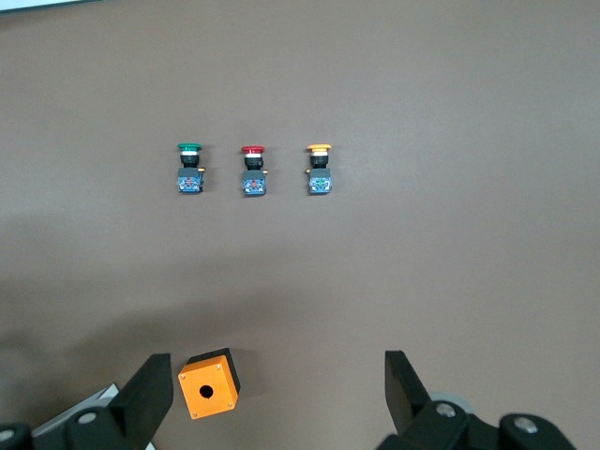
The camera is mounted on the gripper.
Give the depth of the surface at (x=517, y=88) relative to the camera.
Options: 2075 mm | 900 mm | 1367 mm | 593 mm
Answer: 593 mm
What's the distance from my viewpoint to the surface at (x=256, y=400)?
Options: 60 mm | 292 mm | 641 mm | 133 mm
Answer: 641 mm
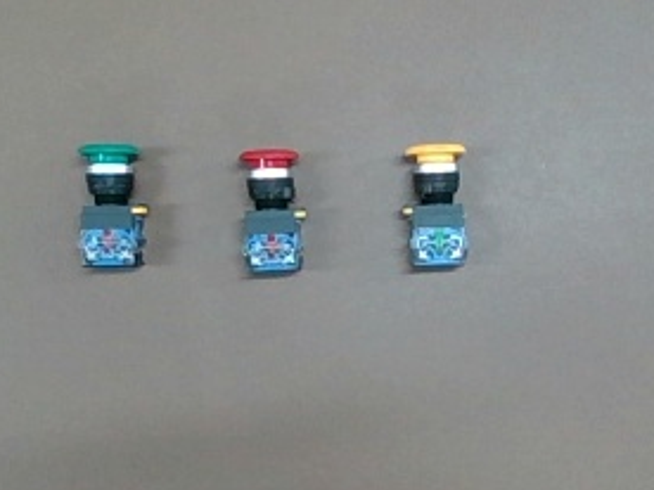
Give the depth of the surface at (x=385, y=301) relative to the camera.
Options: 371 mm | 613 mm | 1012 mm
Answer: 613 mm
What's the distance from my viewpoint to the surface at (x=576, y=74)?
Options: 607 mm | 1073 mm | 343 mm | 194 mm
Answer: 607 mm
